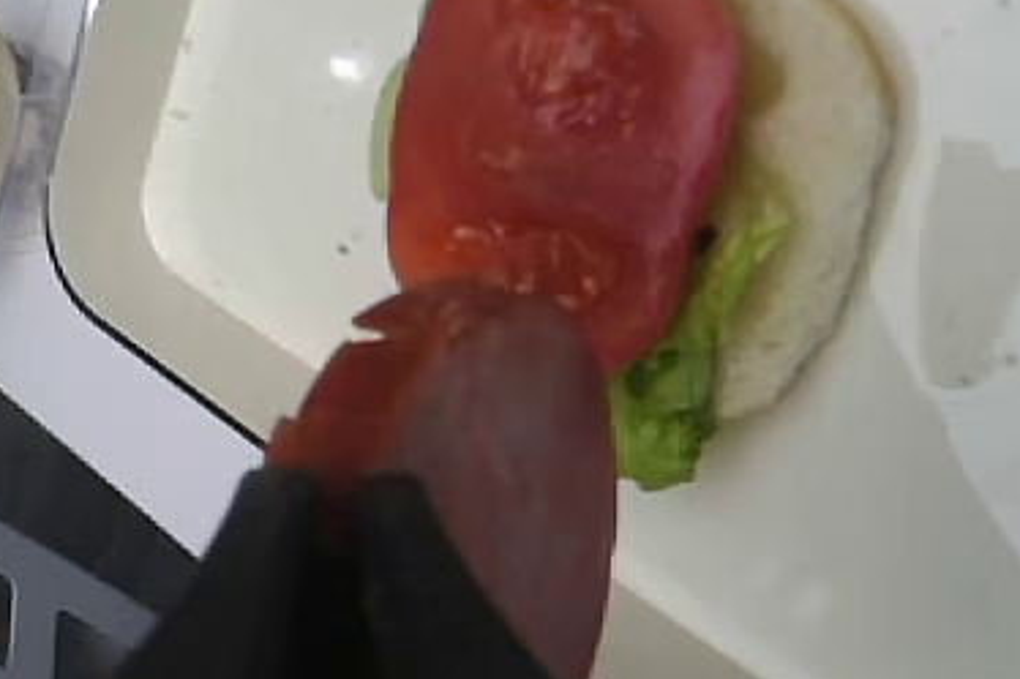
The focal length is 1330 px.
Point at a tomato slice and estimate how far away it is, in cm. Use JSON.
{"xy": [568, 99], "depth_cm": 22.9}
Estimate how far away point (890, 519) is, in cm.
23.8
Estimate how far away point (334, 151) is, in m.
0.303
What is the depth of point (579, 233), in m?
0.233
